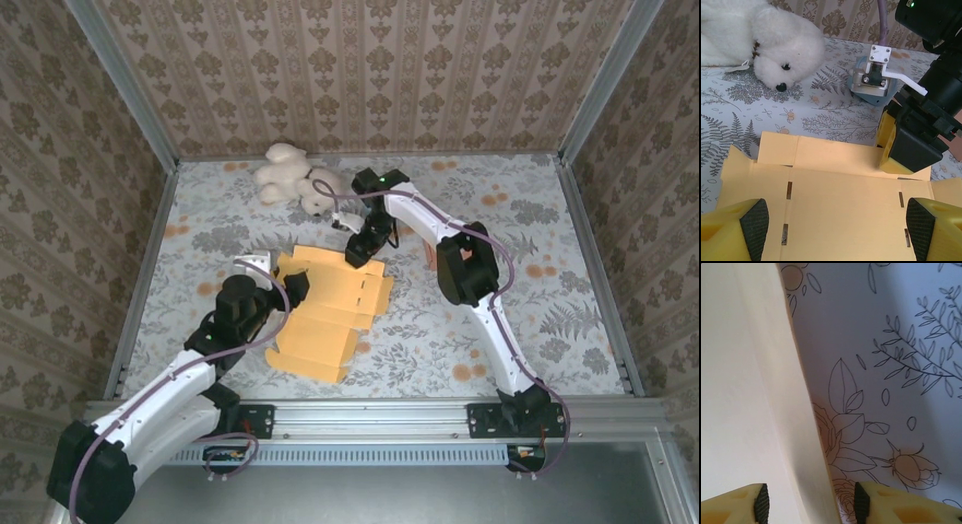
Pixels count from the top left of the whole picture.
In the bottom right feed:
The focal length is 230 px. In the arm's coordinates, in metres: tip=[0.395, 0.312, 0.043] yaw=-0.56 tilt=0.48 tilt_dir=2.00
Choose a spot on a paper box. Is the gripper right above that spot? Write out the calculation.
Paper box: pixel (706, 411)
Spot straight below the gripper: (833, 464)
Offset right in the image ≈ -0.083 m
Offset up in the image ≈ 0.022 m
Image right, in the arm's axes = (cos(yaw), sin(yaw)) = (cos(-0.56), sin(-0.56)) = (0.847, -0.531)
Image up, in the arm's axes = (-sin(yaw), cos(yaw)) = (0.531, 0.847)
Move = offset right · image right + offset up · image up = -0.083 · (0.847, -0.531) + 0.022 · (0.531, 0.847) = (-0.059, 0.063) m
Goal = tip + move = (0.395, 0.312) + (-0.059, 0.063) = (0.336, 0.375) m
Length of the move = √((-0.059)² + 0.063²) = 0.086 m
Lined up (within 0.02 m)? 0.086 ≥ 0.02, so no
